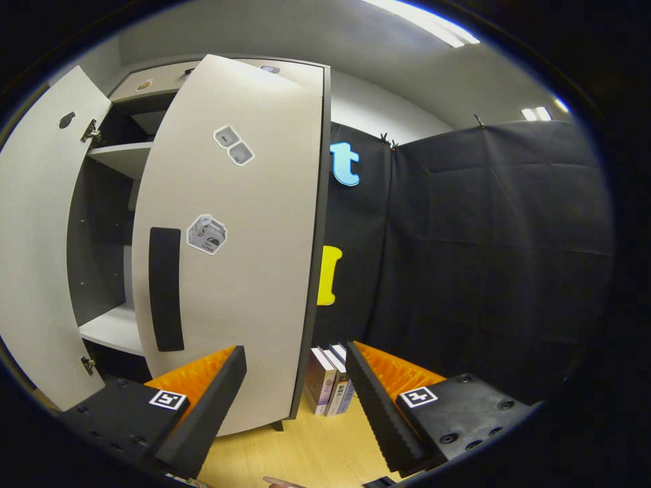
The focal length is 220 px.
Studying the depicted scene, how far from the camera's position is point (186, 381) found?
73mm

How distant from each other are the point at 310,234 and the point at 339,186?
0.812 metres

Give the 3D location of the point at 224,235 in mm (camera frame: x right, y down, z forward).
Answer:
(-138, -14, 276)

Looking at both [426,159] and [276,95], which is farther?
[426,159]

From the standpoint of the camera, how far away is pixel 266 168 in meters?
0.302

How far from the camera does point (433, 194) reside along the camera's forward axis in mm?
985

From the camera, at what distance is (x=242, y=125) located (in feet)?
0.910

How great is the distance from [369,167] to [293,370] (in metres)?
1.188

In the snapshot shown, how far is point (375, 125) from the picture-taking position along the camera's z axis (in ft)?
4.126

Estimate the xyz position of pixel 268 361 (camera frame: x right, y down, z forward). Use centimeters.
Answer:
(-9.1, 23.5, 31.9)

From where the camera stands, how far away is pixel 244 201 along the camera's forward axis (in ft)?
0.947

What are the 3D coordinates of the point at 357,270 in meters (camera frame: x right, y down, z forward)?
(0.172, 0.161, 1.152)

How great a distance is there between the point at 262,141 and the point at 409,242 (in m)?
0.978

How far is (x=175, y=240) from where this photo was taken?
0.237 metres

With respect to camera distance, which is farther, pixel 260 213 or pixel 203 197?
pixel 260 213

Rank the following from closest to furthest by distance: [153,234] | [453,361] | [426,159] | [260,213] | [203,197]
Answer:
1. [153,234]
2. [203,197]
3. [260,213]
4. [453,361]
5. [426,159]

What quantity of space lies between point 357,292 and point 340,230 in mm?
399

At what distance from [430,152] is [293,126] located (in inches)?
39.25

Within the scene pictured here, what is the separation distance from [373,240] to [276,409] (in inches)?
40.47

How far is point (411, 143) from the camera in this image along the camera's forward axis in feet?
3.728

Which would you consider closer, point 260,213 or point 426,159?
point 260,213

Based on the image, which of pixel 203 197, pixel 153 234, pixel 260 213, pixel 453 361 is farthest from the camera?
pixel 453 361

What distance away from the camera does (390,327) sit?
3.589 feet
